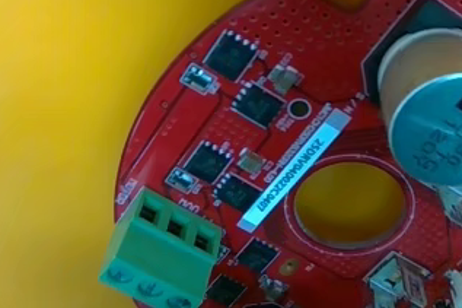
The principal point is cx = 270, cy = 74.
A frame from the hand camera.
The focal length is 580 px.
Write the position of the larger silver capacitor relative to the camera as x, y, z, in mm, using the axes x right, y up, z backward.
Answer:
(20, -4, -65)
Could you estimate the x, y, z coordinates of the white strip label relative to the camera? I'd like them in mm, and the axes are x right, y up, z backward.
Answer:
(4, -15, -93)
